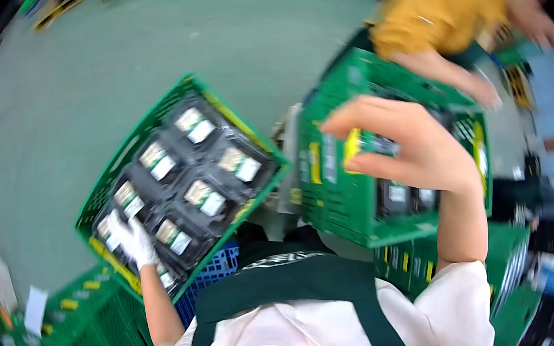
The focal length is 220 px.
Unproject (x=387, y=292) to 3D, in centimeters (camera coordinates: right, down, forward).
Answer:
(12.4, 13.6, 19.4)

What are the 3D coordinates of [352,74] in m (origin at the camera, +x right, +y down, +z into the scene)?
(0.148, -0.201, 0.384)

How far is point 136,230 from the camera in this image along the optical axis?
43.2 cm

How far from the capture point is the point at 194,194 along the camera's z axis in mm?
541

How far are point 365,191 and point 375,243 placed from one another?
98 millimetres

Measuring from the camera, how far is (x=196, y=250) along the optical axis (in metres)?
0.542

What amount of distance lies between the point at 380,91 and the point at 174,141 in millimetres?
568

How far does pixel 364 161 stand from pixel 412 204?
545 millimetres

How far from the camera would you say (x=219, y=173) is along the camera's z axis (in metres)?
0.562

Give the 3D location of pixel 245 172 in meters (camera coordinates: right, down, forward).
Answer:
(-0.083, -0.002, 0.567)

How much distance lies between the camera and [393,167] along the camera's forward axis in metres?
0.159

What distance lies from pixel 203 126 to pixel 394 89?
20.91 inches

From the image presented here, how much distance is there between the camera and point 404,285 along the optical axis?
1.055 m

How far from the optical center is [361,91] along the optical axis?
1.248 feet

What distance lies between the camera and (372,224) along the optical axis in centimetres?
35.8

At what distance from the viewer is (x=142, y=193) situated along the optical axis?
1.688ft
